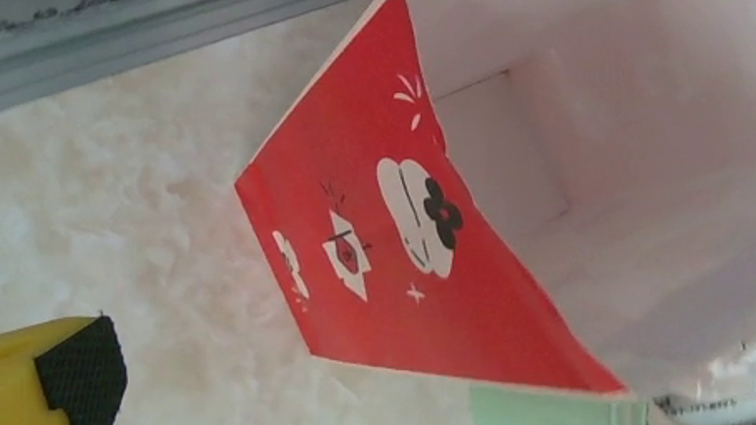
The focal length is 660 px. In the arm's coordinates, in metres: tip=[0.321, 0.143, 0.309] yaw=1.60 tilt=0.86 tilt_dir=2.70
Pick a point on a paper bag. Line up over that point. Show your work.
Paper bag: pixel (416, 211)
Going straight down, the gripper lands at: (181, 317)
Offset right in the picture ≈ 0.037 m
Offset up in the picture ≈ 0.034 m
Picture right, in the arm's axes = (cos(yaw), sin(yaw)) = (cos(1.60), sin(1.60)) = (-0.029, 1.000)
Picture up, in the arm's axes = (-sin(yaw), cos(yaw)) = (-1.000, -0.029)
Move = offset right × picture right + offset up × picture up = 0.037 × (-0.029, 1.000) + 0.034 × (-1.000, -0.029) = (-0.035, 0.036) m
Goal = tip + move = (0.321, 0.143) + (-0.035, 0.036) = (0.286, 0.179) m
Length of the move = √((-0.035)² + 0.036²) = 0.050 m
Already lined up (within 0.02 m)? 0.050 ≥ 0.02, so no
